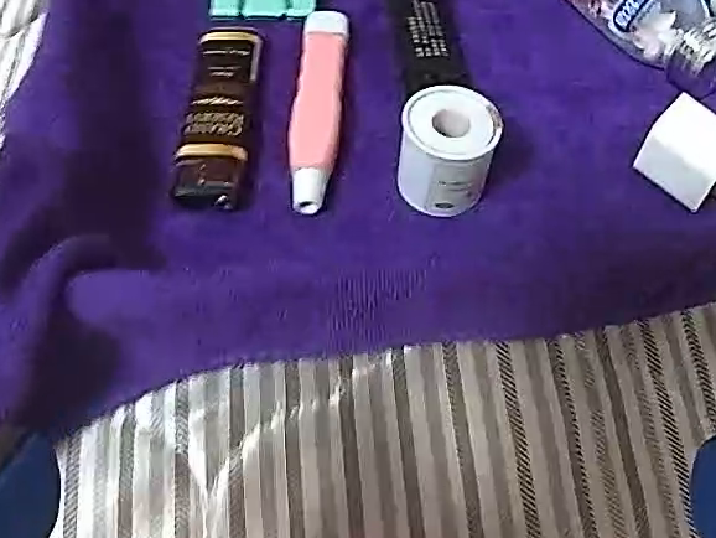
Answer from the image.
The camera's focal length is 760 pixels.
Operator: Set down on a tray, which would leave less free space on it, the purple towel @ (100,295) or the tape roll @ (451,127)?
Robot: the purple towel
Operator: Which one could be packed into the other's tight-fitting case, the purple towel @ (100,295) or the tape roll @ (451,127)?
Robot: the tape roll
